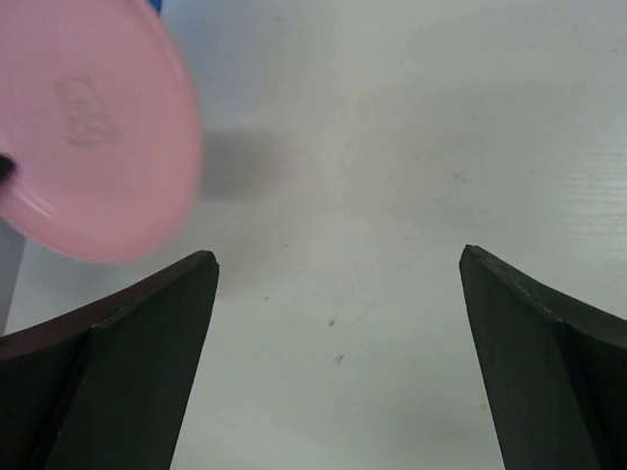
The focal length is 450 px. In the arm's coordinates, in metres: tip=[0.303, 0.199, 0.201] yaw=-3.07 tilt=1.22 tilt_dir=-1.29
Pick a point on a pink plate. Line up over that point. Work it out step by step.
Pink plate: pixel (95, 112)
Going straight down, the gripper lands at: (485, 294)
Error right in the image ≈ -0.183 m
Error up in the image ≈ 0.108 m
Image right, in the arm's axes = (cos(yaw), sin(yaw)) = (cos(-3.07), sin(-3.07)) = (-0.997, -0.072)
Image up, in the arm's axes = (-sin(yaw), cos(yaw)) = (0.072, -0.997)
Move = error right × image right + error up × image up = -0.183 × (-0.997, -0.072) + 0.108 × (0.072, -0.997) = (0.190, -0.095) m
New position = tip + move = (0.303, 0.199) + (0.190, -0.095) = (0.493, 0.104) m
Distance to move = √(0.190² + (-0.095)²) = 0.212 m
Lined up to begin with (within 0.02 m)? 0.212 ≥ 0.02, so no
